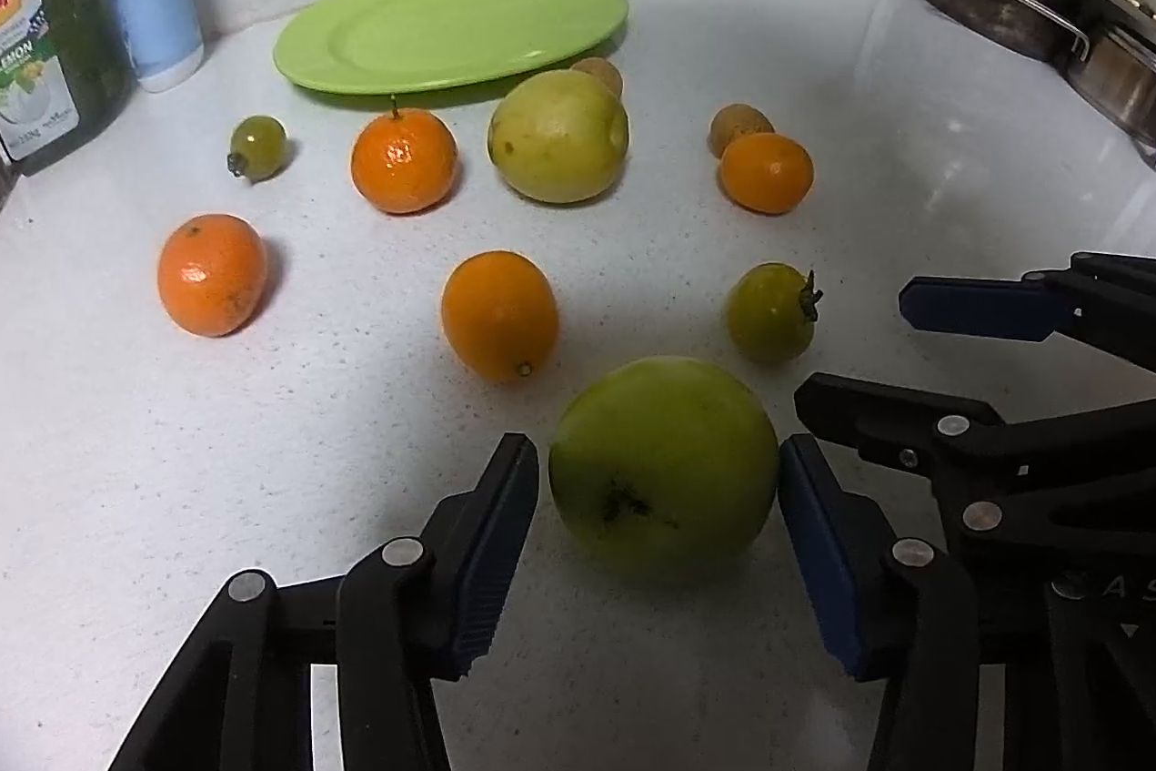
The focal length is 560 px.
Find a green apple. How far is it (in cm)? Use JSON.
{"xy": [666, 459], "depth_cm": 10.0}
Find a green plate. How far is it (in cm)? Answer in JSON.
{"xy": [444, 24], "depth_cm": 30.6}
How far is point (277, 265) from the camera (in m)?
0.175
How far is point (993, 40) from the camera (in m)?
0.486
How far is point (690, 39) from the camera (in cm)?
33.2
